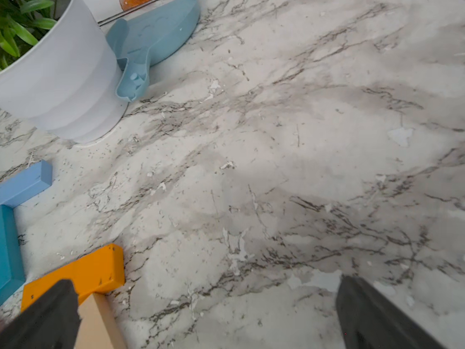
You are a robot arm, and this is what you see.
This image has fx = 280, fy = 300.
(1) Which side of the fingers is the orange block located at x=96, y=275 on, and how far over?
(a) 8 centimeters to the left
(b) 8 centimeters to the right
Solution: a
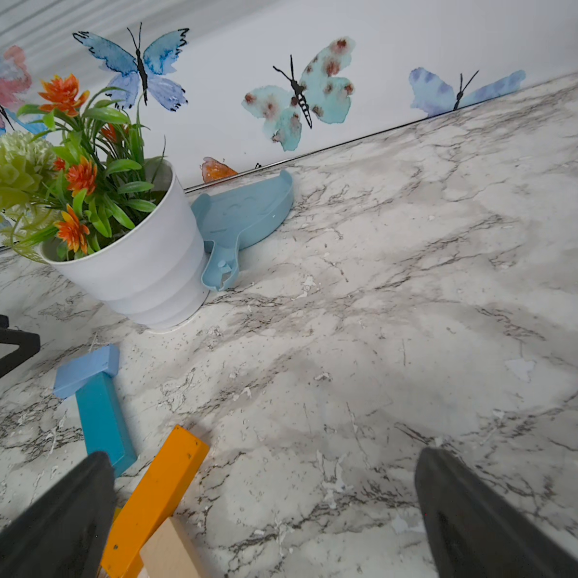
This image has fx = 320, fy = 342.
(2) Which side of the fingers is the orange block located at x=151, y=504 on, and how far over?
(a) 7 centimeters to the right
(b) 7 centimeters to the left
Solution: b
